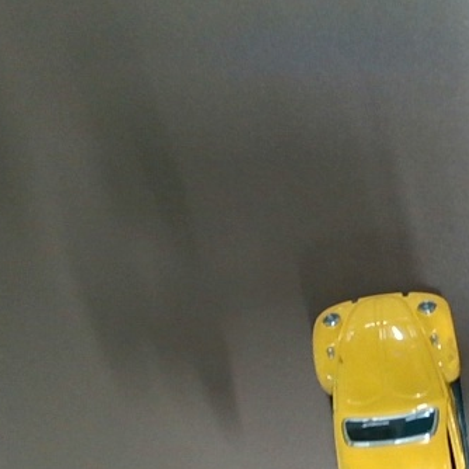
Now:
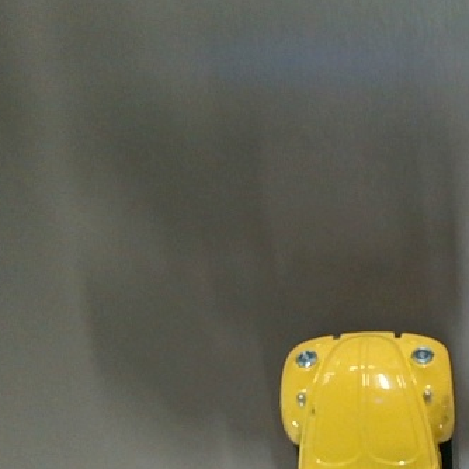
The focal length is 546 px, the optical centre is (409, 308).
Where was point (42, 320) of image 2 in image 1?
[122, 429]
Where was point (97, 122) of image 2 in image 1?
[146, 269]
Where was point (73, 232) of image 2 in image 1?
[138, 356]
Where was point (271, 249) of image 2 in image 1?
[297, 348]
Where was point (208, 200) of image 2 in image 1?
[242, 317]
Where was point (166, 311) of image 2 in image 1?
[220, 407]
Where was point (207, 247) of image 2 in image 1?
[246, 354]
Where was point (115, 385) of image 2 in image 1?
out of view
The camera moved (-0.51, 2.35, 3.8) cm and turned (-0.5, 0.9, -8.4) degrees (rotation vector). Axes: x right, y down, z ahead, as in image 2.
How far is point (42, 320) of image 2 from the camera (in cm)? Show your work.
Same point in image 1: (122, 429)
Lens distortion: small
With the camera's turn undone = (122, 429) rotated by (0.5, -0.9, 8.4) degrees = (97, 381)
Disparity in y = 381 - 320 = 61 px
Pixels from centre = 381 - 308 = 73 px
Depth = (focal length · move down - pixels from centre · move ahead) / disparity = (546 · 2.35 - 73 · 3.8) / 61 = (1283.1 - 277.4) / 61 = 1005.7 / 61 = 16.5 cm
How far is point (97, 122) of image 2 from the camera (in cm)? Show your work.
Same point in image 1: (146, 269)
Lens distortion: small
With the camera's turn undone = (146, 269) rotated by (0.5, -0.9, 8.4) degrees = (144, 225)
Disparity in y = 225 - 122 = 103 px
Pixels from centre = 225 - 308 = -83 px
Depth = (focal length · move down - pixels from centre · move ahead) / disparity = (546 · 2.35 - (-83) · 3.8) / 103 = (1283.1 - (-315.4)) / 103 = 1598.5 / 103 = 15.5 cm
